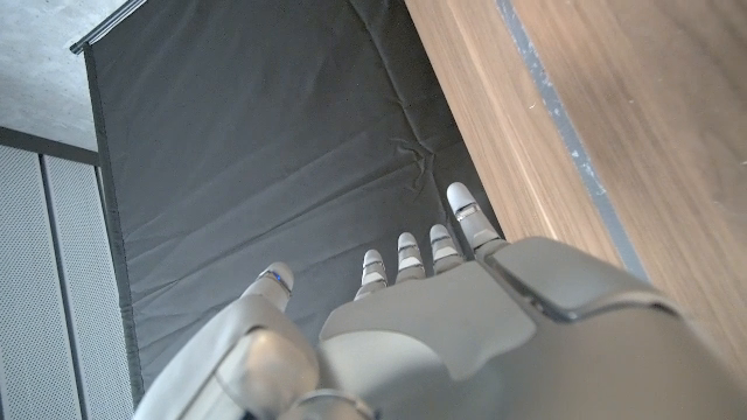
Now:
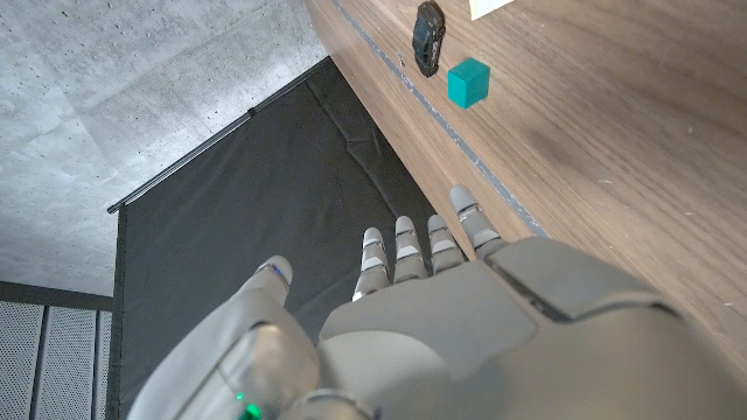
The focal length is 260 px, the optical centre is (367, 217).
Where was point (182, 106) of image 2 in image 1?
out of view
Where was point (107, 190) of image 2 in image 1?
[65, 24]
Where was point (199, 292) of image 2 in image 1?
[184, 152]
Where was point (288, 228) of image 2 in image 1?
[275, 91]
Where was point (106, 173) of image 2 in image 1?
[58, 0]
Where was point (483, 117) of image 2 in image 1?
out of view
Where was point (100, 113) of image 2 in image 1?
out of view
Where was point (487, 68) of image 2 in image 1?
out of view
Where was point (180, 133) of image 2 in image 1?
out of view
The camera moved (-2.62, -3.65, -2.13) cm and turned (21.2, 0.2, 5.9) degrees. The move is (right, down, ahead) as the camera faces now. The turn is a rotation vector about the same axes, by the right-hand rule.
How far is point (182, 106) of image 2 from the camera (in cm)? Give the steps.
Match in image 1: out of view, so can't triangulate
Depth: about 89.8 cm
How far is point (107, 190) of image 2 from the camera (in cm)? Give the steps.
Match in image 1: (65, 24)
Lens distortion: small, but non-square pixels can throw off triangulation
Depth: about 100.7 cm
